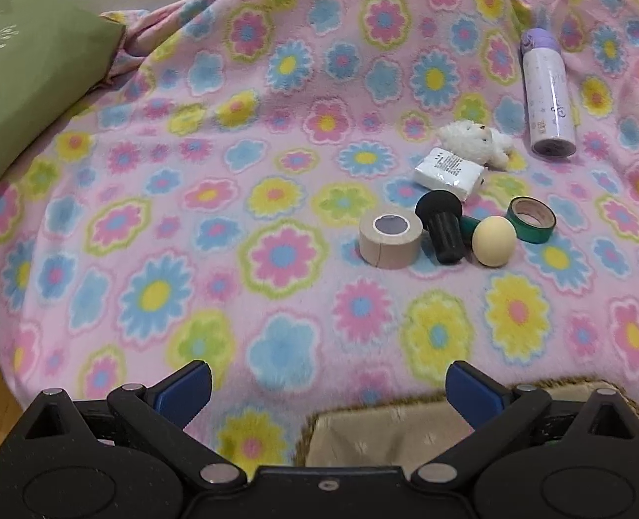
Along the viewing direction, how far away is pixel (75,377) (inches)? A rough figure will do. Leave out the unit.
9
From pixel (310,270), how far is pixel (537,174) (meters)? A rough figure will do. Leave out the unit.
0.30
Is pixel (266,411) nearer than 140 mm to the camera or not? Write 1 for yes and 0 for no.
0
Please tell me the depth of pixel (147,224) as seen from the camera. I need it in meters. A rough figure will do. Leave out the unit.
0.32
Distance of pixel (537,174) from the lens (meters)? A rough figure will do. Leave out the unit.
0.38
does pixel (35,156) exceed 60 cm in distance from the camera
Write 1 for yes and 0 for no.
0
